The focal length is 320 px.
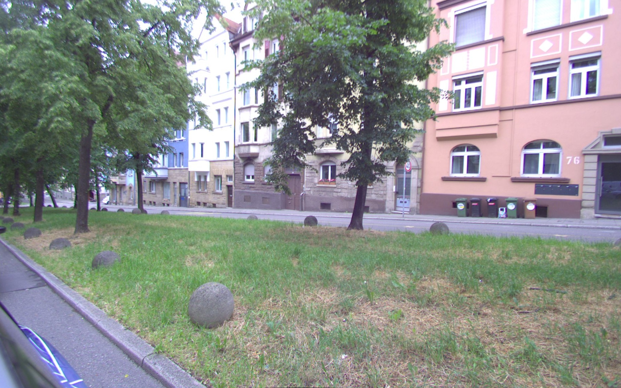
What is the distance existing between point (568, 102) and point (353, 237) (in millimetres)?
12690

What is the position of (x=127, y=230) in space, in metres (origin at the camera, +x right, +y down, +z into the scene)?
(-6.13, 1.24, 11.08)

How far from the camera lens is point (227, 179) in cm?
3112

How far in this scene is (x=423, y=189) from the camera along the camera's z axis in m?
18.0

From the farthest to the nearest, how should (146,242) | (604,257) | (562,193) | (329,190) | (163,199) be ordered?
(163,199), (329,190), (562,193), (146,242), (604,257)

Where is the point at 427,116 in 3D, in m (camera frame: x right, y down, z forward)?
(2.80, -1.72, 7.42)

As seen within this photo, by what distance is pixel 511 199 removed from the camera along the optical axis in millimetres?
14568

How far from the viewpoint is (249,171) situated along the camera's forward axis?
2908 centimetres

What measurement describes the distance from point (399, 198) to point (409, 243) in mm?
13165

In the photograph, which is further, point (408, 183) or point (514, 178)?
point (408, 183)

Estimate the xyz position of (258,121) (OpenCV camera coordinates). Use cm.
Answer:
(-112, -165, 768)

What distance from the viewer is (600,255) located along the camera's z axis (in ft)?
16.2

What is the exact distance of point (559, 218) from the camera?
1376cm

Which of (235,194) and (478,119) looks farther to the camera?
(235,194)

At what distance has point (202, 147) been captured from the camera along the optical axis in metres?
37.1

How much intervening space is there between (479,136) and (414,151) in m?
11.0

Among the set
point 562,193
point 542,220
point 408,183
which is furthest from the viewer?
point 408,183

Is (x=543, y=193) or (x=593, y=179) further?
(x=543, y=193)

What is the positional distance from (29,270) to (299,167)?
6.82 metres

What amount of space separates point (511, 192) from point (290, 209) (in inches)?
600

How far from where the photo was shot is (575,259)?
4.89m

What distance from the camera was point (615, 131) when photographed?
12754 mm

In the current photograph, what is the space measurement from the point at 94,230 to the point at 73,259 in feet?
17.1
